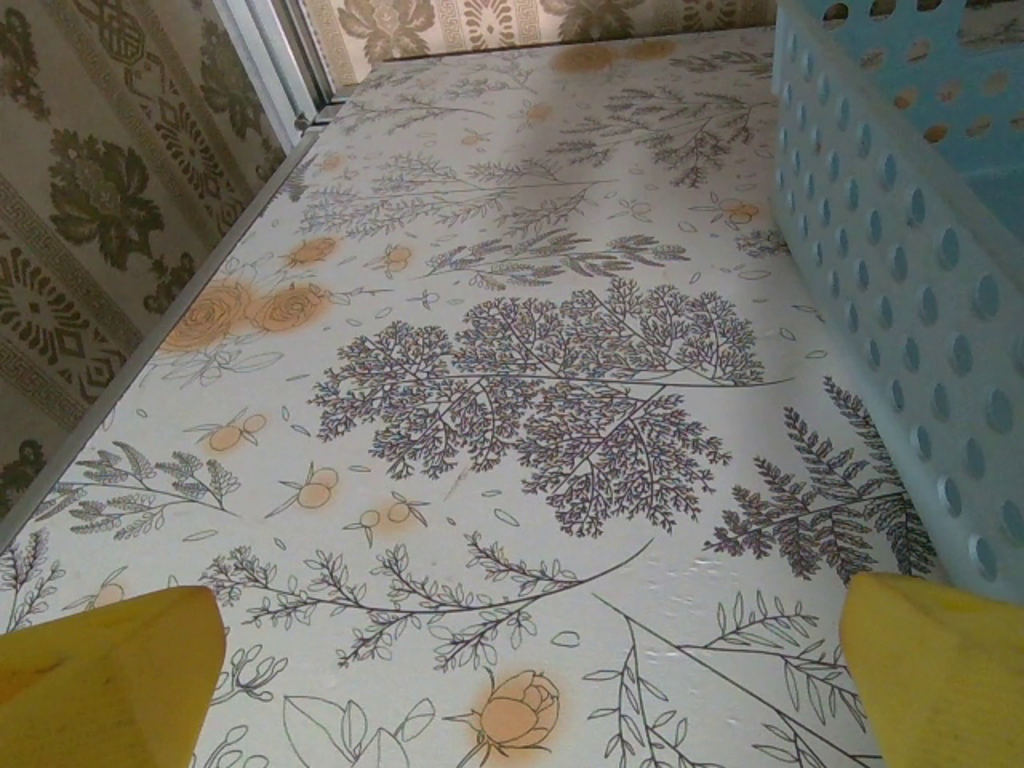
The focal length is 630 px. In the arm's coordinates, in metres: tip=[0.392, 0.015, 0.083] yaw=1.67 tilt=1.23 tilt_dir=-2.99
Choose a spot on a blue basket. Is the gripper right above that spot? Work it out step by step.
Blue basket: pixel (912, 240)
Spot straight below the gripper: (572, 736)
Offset right in the image: about 0.082 m
Offset up in the image: about 0.071 m
Image right, in the arm's axes = (cos(yaw), sin(yaw)) = (cos(1.67), sin(1.67)) = (-0.099, 0.995)
Image up, in the arm's axes = (-sin(yaw), cos(yaw)) = (-0.995, -0.099)
Move = offset right * image right + offset up * image up = 0.082 * (-0.099, 0.995) + 0.071 * (-0.995, -0.099) = (-0.079, 0.075) m
New position = tip + move = (0.392, 0.015) + (-0.079, 0.075) = (0.313, 0.090) m
Distance to move = sqrt((-0.079)^2 + 0.075^2) = 0.109 m
Lined up (within 0.02 m)? 0.109 >= 0.02, so no
